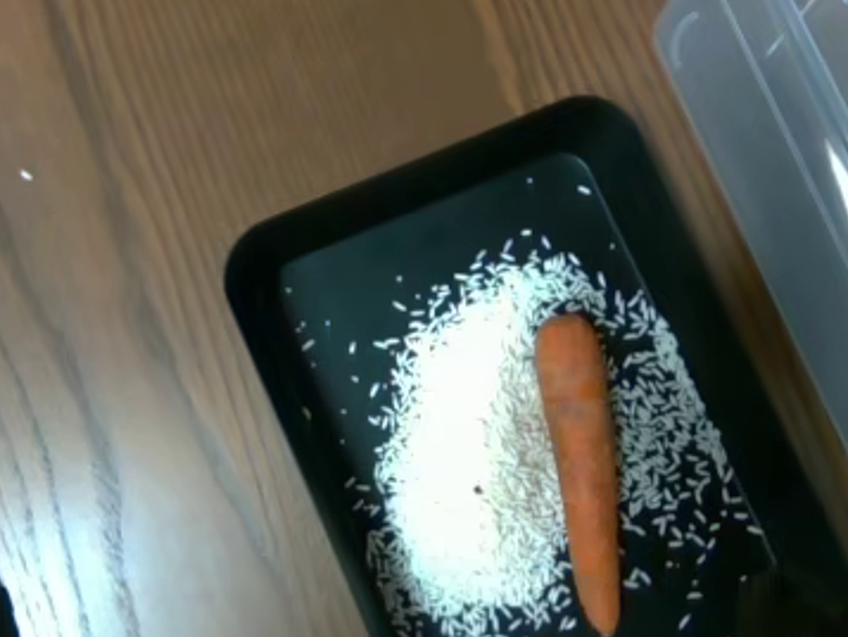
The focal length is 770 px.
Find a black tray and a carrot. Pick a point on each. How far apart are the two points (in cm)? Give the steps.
Black tray: pixel (376, 241), depth ≈ 35.4 cm
Carrot: pixel (571, 362), depth ≈ 32.6 cm
Offset in the image plane ≈ 9.8 cm
Depth offset = 35.4 - 32.6 = 2.8 cm
Straight-line distance = √(offset in the image plane² + depth offset²) = √(9.8² + 2.8²) = 10.2 cm
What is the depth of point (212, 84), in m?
0.363
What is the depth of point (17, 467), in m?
0.337
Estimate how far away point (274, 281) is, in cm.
34.9
